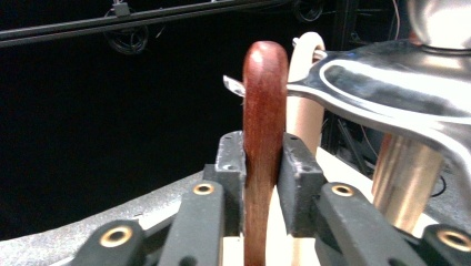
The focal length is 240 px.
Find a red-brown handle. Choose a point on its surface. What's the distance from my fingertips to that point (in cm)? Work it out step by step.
Where the fingertips would meet: at (254, 147), depth: about 11.2 cm
Red-brown handle: at (266, 63), depth: about 7.6 cm
Ahead = object depth - fingertip depth = 7.6 - 11.2 = -3.6 cm
Right of the fingertips: about 0.1 cm
Down from the fingertips: about -2.8 cm
Straight-line distance = sqrt(ahead^2 + right^2 + down^2) = sqrt((-3.6)^2 + 0.1^2 + (-2.8)^2) = 4.6 cm
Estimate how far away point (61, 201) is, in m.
1.002
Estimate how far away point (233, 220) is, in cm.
7.9
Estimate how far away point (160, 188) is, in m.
1.202
